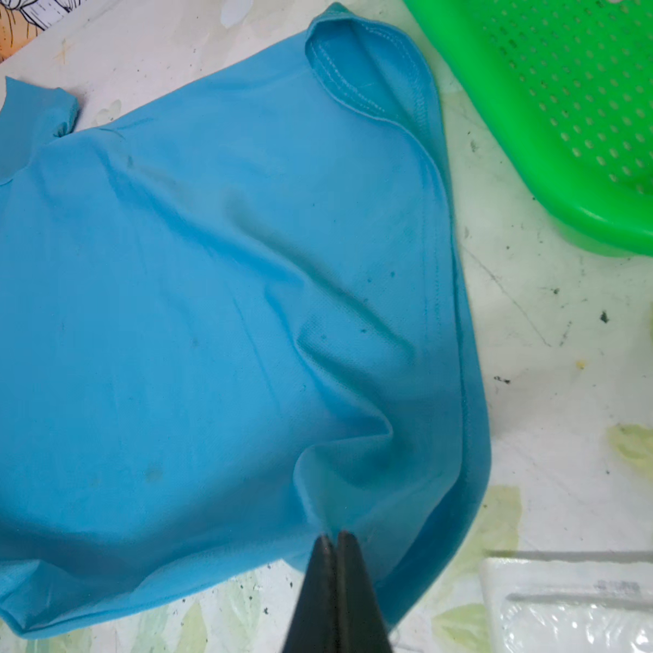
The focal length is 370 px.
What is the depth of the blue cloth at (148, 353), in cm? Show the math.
Physical span ~ 37.4 cm
Edges: (139, 109), (158, 604)
Apparent span = sqrt((158 - 139)**2 + (604 - 109)**2) = 495 px
Distance from the camera = focal length * physical span / apparent span = 370 * 37.4 / 495 = 28.0 cm
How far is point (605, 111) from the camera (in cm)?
20.1
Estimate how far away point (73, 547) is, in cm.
27.9
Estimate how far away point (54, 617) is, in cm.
25.6
